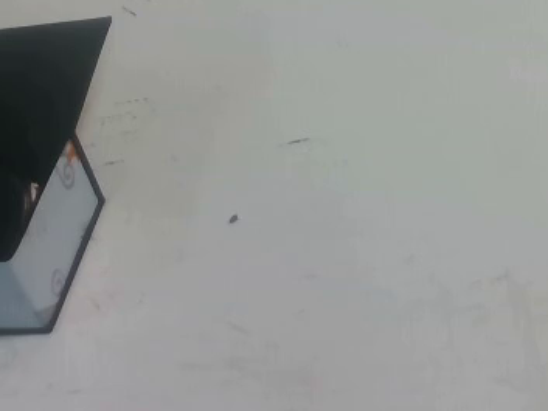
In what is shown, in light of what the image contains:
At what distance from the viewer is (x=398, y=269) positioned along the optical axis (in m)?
0.318

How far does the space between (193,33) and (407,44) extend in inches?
4.49

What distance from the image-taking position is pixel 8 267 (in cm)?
32.5

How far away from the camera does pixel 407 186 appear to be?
0.348 m

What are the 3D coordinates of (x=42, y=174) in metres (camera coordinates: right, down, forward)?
(-0.083, -0.011, 0.341)

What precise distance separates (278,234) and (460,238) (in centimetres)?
6.7

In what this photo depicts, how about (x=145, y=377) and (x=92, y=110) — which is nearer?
(x=145, y=377)

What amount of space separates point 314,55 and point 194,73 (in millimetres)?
58

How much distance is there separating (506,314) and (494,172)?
0.068 m

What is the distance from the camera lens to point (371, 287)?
31.5 cm

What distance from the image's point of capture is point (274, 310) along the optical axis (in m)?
0.318

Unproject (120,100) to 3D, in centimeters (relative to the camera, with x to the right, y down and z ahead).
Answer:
(-7.2, -5.0, 44.1)

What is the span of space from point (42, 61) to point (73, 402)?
14.5 cm

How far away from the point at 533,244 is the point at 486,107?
0.079m

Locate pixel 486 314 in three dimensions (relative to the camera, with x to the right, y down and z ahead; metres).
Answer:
(0.066, 0.034, 0.294)

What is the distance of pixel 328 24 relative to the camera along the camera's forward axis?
45.0 cm

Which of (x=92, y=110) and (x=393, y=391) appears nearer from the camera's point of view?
(x=393, y=391)

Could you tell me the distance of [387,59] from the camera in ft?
1.358

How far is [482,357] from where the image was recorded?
0.926ft

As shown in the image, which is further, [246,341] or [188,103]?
[188,103]

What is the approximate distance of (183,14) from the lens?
489 millimetres
